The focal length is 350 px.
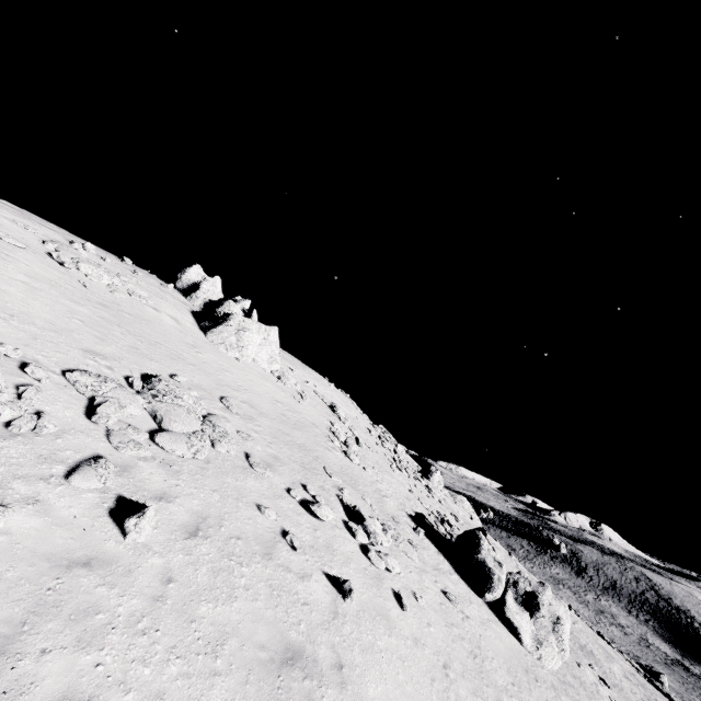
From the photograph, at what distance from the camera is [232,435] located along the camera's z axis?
523 inches

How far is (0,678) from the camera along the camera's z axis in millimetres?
4172

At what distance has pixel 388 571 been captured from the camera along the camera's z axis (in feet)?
42.2

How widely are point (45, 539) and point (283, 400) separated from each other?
16.0 metres

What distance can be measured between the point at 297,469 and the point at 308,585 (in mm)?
5942

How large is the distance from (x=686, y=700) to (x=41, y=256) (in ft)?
245

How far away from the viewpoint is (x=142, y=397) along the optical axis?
11.2m

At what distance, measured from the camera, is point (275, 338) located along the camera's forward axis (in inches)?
1064

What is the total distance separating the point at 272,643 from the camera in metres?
6.97

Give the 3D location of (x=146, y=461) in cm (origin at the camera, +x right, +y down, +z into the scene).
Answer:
(-523, 284, 897)

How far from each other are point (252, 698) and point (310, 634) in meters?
2.17

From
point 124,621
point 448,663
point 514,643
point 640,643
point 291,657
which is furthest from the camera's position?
point 640,643

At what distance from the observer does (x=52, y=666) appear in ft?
15.0

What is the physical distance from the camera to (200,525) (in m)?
8.36

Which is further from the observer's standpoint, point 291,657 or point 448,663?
point 448,663

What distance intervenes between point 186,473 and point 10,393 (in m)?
4.33

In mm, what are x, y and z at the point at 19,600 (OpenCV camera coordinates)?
(-4649, 3512, 4918)

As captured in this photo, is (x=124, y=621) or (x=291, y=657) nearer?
(x=124, y=621)

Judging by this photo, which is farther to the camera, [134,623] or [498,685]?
[498,685]

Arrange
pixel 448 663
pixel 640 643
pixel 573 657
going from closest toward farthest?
1. pixel 448 663
2. pixel 573 657
3. pixel 640 643

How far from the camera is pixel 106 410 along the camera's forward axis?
9195 millimetres

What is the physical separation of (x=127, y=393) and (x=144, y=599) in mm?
6189

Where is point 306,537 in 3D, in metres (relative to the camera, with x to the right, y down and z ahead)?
(-1.39, 5.84, 10.96)
